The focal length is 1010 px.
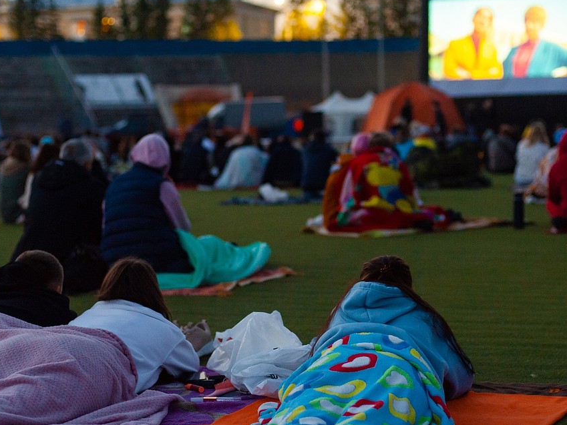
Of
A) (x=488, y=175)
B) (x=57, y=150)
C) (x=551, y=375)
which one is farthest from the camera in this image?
(x=488, y=175)

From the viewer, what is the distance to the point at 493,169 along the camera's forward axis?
22.7 meters

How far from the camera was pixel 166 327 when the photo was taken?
4.52 metres

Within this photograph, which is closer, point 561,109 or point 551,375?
point 551,375

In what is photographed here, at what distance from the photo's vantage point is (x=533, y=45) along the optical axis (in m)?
25.9

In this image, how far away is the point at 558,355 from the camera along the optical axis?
493 cm

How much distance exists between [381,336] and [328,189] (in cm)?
753

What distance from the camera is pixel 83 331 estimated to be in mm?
3956

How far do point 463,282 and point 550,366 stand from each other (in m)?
2.78

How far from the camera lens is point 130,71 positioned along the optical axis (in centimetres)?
4004

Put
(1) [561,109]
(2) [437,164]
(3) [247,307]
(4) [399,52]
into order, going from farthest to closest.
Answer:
(4) [399,52] > (1) [561,109] > (2) [437,164] > (3) [247,307]

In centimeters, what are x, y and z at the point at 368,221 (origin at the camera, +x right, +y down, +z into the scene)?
(91, 9, 1085)

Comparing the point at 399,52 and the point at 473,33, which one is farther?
the point at 399,52

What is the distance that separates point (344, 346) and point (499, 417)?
77cm

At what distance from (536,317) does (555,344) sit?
810 mm

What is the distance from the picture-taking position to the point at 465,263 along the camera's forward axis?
8521 millimetres

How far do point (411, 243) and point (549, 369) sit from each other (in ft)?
17.7

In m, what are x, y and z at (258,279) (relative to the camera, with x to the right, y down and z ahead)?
(-0.19, 0.51, 7.69)

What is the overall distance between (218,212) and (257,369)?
9.99 metres

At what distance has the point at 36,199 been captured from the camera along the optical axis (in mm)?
7398

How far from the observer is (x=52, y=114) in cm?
3977

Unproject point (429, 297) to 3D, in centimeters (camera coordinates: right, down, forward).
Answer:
(99, 57, 684)

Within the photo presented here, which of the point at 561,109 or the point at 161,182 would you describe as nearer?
the point at 161,182
